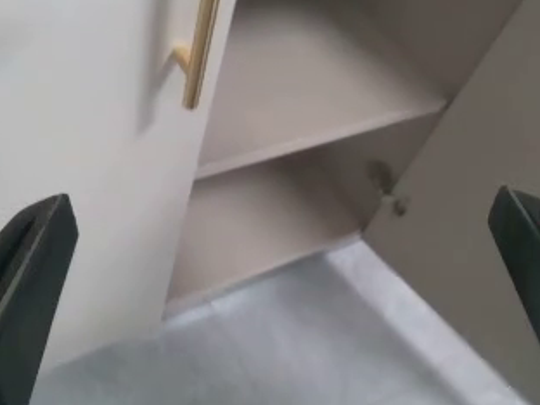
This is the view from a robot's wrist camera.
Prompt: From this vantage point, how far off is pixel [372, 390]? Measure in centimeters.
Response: 93

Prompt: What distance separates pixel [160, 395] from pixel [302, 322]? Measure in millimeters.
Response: 268

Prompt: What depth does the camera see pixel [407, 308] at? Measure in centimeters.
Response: 103

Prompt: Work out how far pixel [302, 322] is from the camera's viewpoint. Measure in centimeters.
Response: 94

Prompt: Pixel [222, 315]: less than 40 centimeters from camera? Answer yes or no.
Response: No.

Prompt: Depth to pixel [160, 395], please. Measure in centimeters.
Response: 81

